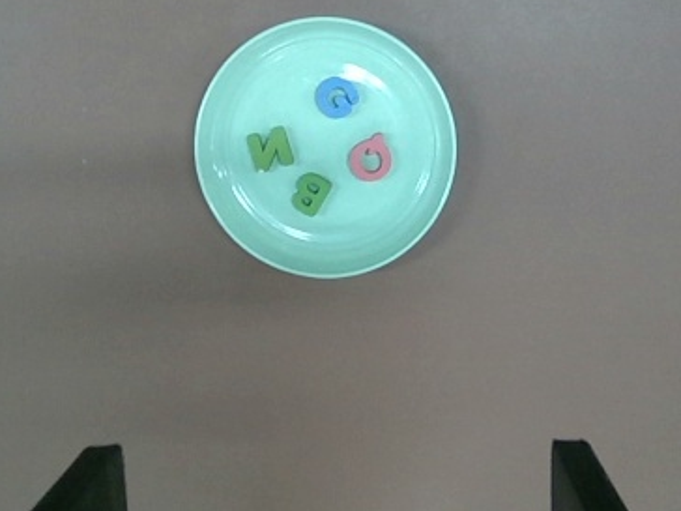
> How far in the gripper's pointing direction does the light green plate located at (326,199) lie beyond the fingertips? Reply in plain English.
Counting only the direction the gripper points, the light green plate located at (326,199) is ahead of the jaw tips by 41.5 centimetres.
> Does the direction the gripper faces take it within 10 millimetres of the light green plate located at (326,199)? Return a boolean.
False
